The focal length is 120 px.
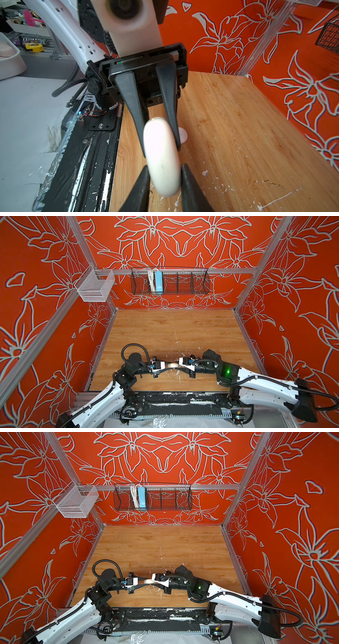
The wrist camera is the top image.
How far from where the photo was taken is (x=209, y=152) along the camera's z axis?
0.359m

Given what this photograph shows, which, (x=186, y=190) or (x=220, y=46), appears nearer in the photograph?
(x=186, y=190)

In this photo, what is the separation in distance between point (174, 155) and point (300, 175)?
1.718 ft

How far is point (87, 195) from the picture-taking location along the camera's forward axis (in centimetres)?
24.5

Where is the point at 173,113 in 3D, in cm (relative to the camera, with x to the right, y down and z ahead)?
(0.8, 0.9, 10.8)

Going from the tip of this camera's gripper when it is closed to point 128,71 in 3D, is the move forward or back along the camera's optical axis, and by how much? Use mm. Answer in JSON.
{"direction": "forward", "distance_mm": 27}

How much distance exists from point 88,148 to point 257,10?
87.0 centimetres

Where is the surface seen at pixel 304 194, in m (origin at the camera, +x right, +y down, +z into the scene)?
(0.381, 0.236, 0.327)

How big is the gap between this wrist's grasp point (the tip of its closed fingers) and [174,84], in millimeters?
71

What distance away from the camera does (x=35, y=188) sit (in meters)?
0.235

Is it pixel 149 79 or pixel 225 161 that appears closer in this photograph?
pixel 149 79

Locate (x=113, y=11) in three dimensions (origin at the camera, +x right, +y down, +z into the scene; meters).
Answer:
(-0.032, -0.053, 0.073)

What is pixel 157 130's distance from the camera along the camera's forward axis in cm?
8.6

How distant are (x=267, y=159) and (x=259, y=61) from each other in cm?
56.9

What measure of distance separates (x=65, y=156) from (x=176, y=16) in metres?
0.619

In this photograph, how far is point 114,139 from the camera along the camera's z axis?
33.4 cm

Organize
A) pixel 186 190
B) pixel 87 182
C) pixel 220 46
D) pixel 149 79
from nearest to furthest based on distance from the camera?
1. pixel 186 190
2. pixel 149 79
3. pixel 87 182
4. pixel 220 46

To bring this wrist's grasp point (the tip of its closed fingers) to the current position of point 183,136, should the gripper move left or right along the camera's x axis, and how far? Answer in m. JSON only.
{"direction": "right", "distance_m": 0.055}

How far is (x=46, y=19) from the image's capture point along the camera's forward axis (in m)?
0.283

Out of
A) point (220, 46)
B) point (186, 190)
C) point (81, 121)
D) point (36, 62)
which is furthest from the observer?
point (220, 46)

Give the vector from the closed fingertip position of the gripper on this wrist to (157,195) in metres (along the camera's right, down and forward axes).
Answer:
(-0.017, 0.143, 0.169)

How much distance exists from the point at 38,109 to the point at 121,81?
15.57 inches

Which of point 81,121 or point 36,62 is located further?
point 36,62

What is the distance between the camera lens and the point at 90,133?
329 mm

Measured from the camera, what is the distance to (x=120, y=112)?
397mm

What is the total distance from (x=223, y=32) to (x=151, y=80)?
2.153 ft

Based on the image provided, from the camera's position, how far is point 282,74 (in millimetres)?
592
